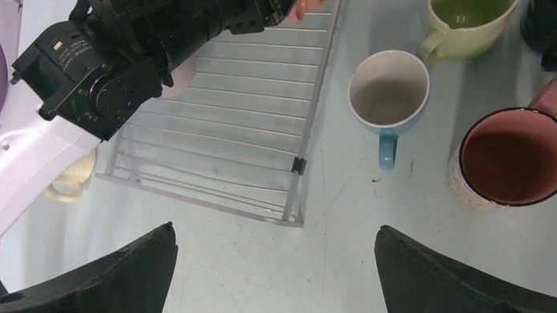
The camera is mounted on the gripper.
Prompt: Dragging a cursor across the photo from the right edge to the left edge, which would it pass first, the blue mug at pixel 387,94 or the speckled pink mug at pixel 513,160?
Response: the speckled pink mug

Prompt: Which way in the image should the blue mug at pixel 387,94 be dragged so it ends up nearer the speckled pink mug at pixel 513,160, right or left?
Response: right

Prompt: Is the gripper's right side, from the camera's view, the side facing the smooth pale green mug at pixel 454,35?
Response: yes

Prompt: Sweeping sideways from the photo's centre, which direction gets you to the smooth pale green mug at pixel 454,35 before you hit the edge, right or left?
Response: right

